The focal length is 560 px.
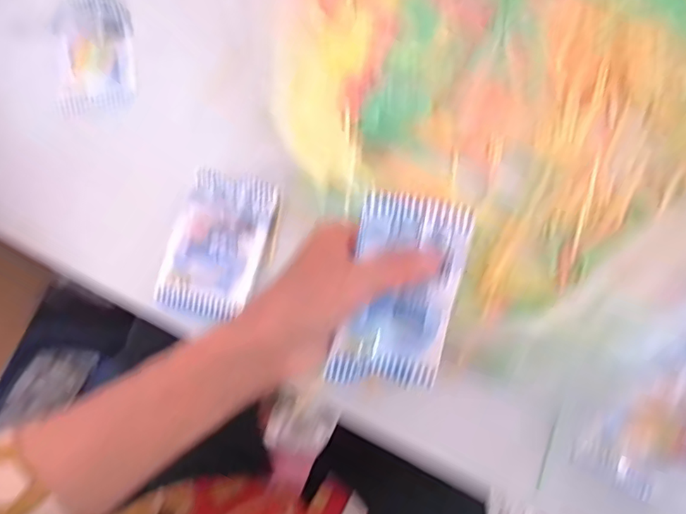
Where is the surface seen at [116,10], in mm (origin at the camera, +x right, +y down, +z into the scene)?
(-203, -222, 504)

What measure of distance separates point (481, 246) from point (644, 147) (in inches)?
6.43

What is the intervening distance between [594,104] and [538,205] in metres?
0.103

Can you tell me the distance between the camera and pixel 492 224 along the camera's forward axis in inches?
17.73

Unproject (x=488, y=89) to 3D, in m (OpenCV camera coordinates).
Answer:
(0.120, -0.139, 0.462)

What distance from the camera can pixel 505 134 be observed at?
0.463 meters

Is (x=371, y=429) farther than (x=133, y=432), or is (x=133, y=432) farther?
(x=371, y=429)

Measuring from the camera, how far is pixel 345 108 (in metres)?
0.442

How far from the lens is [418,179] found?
17.75 inches

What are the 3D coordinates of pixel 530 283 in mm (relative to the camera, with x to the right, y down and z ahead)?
(144, 20, 430)

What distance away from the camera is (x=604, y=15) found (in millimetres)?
469

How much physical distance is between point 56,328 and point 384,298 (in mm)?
636

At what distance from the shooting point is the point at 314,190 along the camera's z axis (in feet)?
1.443

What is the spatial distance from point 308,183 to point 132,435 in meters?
0.225

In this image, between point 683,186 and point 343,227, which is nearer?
point 343,227

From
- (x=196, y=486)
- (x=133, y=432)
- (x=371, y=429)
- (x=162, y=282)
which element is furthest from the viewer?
(x=371, y=429)

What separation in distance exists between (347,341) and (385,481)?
357 mm

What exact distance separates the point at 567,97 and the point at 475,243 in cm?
15.3

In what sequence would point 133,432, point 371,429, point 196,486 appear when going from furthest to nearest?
point 371,429 > point 196,486 > point 133,432

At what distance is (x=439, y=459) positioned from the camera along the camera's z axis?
24.15 inches

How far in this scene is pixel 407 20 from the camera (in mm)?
452

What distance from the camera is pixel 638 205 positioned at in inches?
17.82

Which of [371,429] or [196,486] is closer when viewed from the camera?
[196,486]
